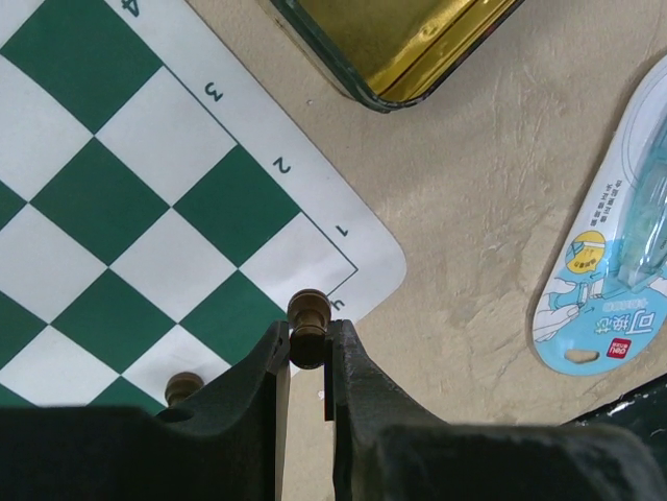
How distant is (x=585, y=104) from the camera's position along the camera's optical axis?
19.1 cm

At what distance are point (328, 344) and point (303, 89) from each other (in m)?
0.10

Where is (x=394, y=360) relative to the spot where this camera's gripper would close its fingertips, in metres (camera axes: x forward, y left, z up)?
(0.075, -0.036, -0.029)

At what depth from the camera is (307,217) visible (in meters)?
0.19

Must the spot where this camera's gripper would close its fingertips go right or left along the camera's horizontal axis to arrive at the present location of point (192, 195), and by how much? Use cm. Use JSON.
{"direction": "left", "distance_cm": 5.0}

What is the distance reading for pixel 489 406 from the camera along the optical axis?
24.5 cm

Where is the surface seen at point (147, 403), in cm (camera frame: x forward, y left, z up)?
(20.9, 8.7, -7.1)

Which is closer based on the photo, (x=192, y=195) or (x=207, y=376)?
(x=192, y=195)

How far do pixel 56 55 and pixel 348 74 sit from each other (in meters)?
0.11

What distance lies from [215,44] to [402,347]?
0.511 feet

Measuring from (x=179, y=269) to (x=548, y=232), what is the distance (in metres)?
0.17

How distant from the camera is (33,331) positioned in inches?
7.40

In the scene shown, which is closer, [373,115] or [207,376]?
[373,115]

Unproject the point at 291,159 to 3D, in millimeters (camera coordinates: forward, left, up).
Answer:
(179, 17, 36)

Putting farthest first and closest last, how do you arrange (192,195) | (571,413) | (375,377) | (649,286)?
(571,413)
(649,286)
(192,195)
(375,377)

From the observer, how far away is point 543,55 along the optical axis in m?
0.18

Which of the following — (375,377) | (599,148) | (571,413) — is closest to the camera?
(375,377)

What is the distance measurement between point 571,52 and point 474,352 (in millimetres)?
144

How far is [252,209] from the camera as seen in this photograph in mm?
184

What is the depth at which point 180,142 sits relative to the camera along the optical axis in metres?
0.17

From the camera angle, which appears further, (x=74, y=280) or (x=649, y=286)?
(x=649, y=286)

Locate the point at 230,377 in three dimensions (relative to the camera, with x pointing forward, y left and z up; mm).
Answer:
(96, 22, -27)

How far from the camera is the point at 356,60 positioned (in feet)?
0.55

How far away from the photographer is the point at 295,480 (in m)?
0.24

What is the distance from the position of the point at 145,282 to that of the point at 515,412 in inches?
8.16

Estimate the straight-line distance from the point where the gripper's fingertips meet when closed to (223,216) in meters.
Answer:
0.07

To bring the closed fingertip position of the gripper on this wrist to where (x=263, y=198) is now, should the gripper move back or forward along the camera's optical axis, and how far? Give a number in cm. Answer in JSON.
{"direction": "forward", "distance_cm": 3.5}
